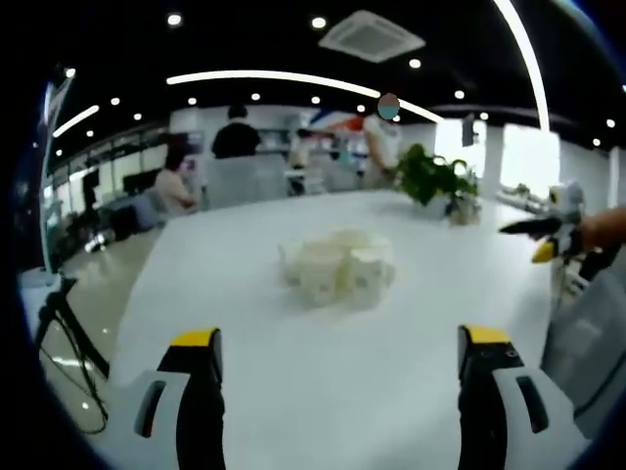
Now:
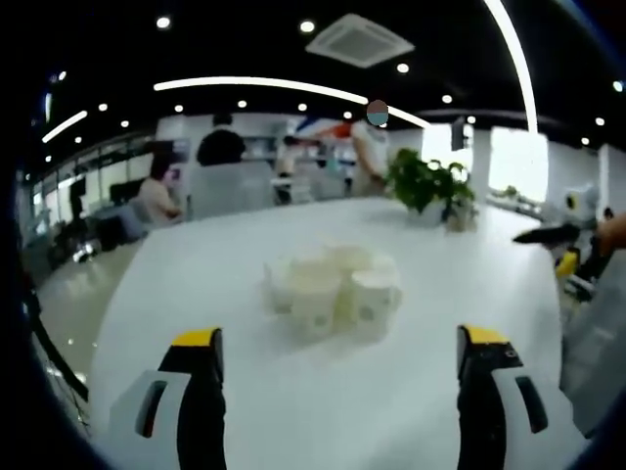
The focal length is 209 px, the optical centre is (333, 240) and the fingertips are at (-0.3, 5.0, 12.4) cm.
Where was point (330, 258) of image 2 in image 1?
[337, 243]
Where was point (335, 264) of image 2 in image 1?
[341, 246]
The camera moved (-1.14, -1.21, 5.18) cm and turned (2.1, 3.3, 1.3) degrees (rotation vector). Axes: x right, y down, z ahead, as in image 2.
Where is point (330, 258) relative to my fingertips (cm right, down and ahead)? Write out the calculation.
Match in image 1: (337, 243)
Lens distortion: small
Corrected for the turn = (337, 243) rotated by (-2.1, -3.3, -1.3) degrees = (325, 251)
Parallax in y = 251 - 258 = -7 px, too small to triangulate
Depth by eye ≈ 30.1 cm
Right of the camera = (x - centre x) × depth / focal length = (330 - 333) × 30.1 / 209 = -0.4 cm
Down from the camera = (y - centre y) × depth / focal length = (258 - 240) × 30.1 / 209 = 2.6 cm
Offset = (right, down, depth) - fingertips = (-0.4, 2.6, 30.1) - (-0.3, 5.0, 12.4) = (-0.1, -2.4, 17.7) cm
Is that point where the fingertips would close? no
